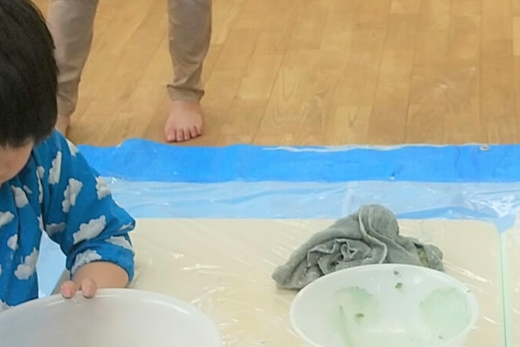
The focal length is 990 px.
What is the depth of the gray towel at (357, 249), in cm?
106.2
